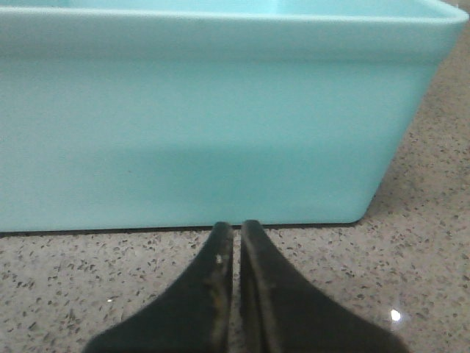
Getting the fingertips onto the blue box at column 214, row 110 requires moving 0.7 cm to the left, 4.3 cm up and 3.5 cm forward.
